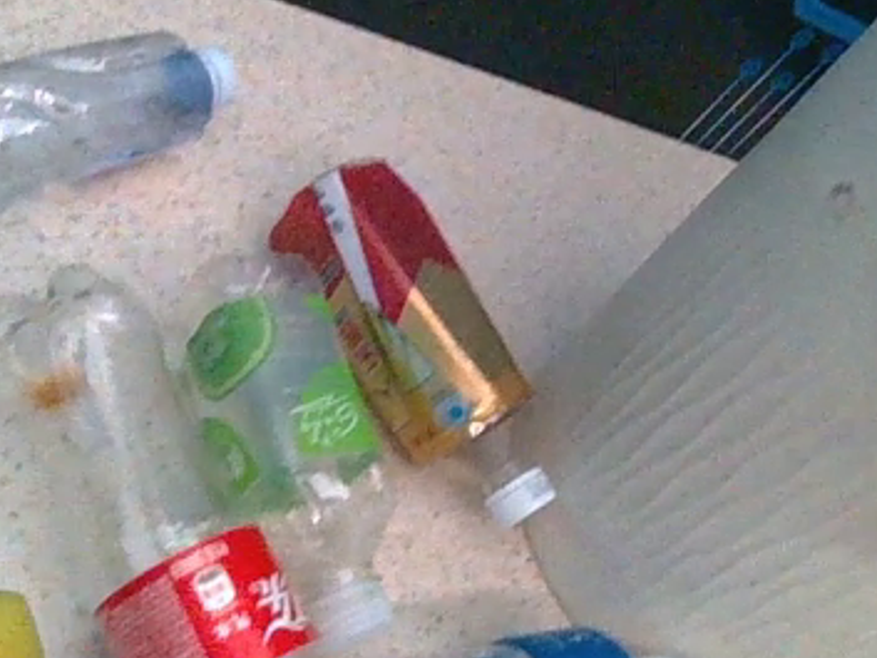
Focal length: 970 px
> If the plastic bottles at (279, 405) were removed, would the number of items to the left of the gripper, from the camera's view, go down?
yes
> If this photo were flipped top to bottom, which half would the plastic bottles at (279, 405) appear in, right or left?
left
